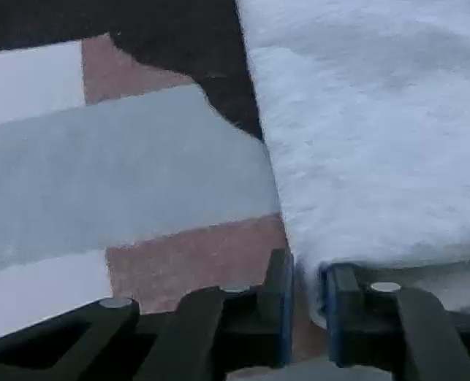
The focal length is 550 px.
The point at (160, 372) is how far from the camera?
7.5 cm

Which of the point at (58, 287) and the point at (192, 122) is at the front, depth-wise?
the point at (58, 287)

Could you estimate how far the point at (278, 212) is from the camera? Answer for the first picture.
18.6 cm

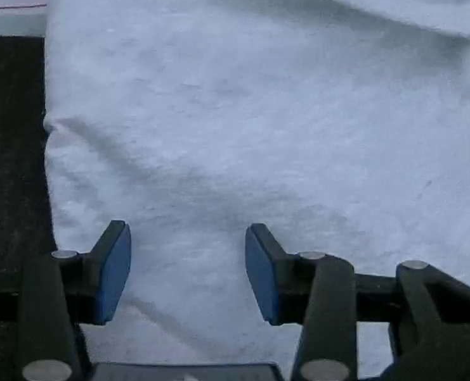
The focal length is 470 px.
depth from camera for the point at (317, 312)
8.2 cm

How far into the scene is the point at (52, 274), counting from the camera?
9.2 cm

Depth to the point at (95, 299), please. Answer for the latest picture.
9.5 cm

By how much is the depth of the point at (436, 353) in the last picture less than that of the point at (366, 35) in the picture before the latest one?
13.1 cm

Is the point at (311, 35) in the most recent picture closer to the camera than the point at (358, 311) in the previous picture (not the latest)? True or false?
false

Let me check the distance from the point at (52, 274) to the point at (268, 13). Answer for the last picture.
15.1 cm

